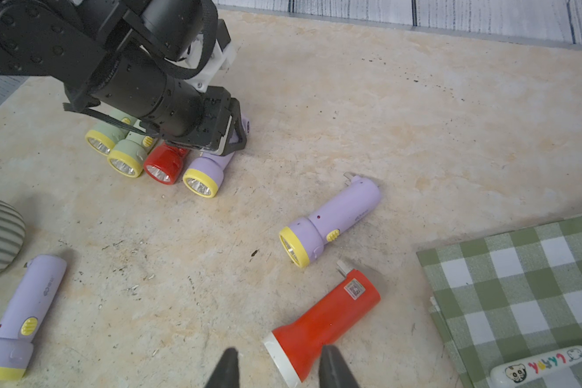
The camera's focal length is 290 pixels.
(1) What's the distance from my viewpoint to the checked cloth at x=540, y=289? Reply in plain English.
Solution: The camera sees the checked cloth at a depth of 26.9 cm.
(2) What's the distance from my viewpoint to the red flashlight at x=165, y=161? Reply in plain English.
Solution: The camera sees the red flashlight at x=165, y=161 at a depth of 38.5 cm.
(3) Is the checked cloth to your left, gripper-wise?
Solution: no
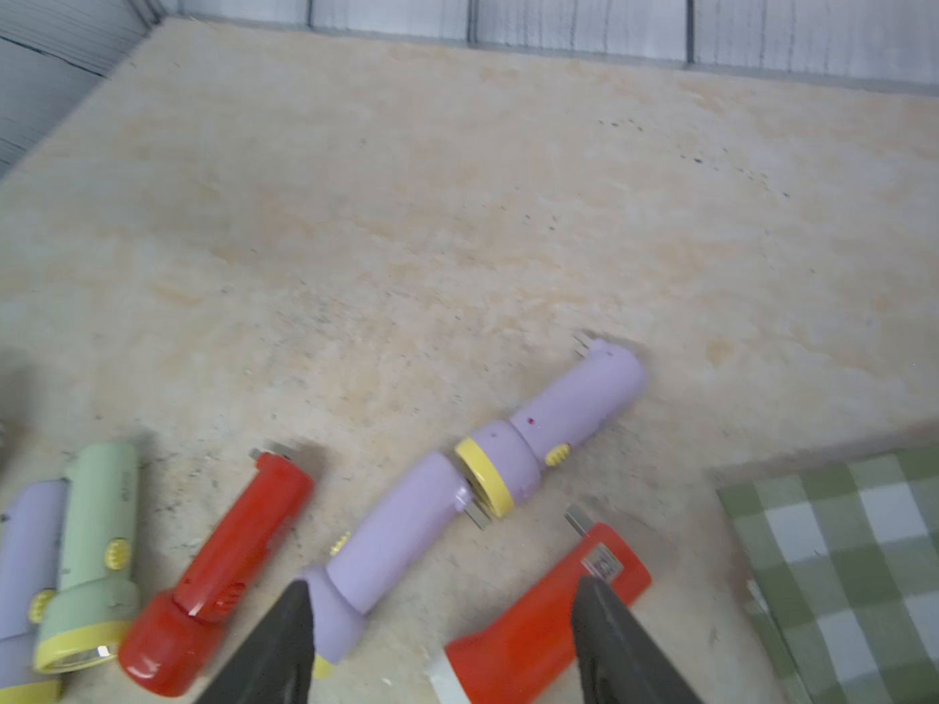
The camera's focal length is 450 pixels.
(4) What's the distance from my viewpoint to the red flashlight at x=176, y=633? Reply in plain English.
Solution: The camera sees the red flashlight at x=176, y=633 at a depth of 24.1 cm.
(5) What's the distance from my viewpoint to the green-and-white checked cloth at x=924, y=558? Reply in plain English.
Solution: The camera sees the green-and-white checked cloth at a depth of 21.5 cm.
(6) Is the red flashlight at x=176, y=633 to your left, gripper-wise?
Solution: yes
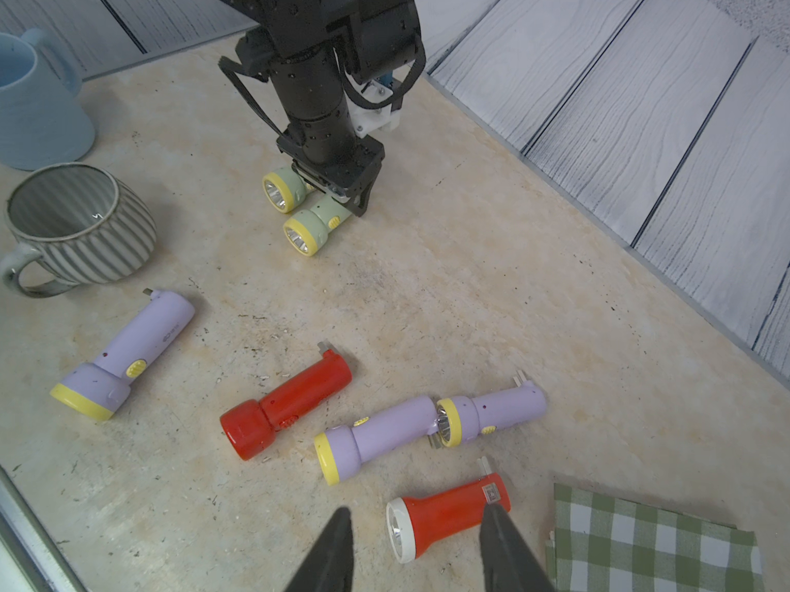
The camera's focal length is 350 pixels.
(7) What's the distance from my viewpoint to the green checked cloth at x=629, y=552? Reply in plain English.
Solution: The camera sees the green checked cloth at a depth of 34.4 cm.
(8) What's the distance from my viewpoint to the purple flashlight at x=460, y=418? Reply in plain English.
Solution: The camera sees the purple flashlight at x=460, y=418 at a depth of 34.1 cm.
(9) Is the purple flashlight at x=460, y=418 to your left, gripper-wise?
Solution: no
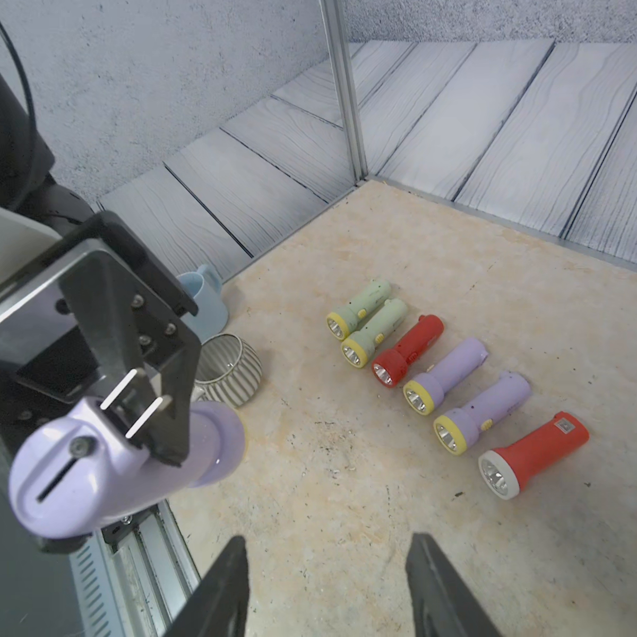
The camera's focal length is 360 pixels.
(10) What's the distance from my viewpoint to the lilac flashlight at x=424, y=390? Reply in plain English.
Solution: The camera sees the lilac flashlight at x=424, y=390 at a depth of 43.8 cm.
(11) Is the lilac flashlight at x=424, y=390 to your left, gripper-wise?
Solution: no
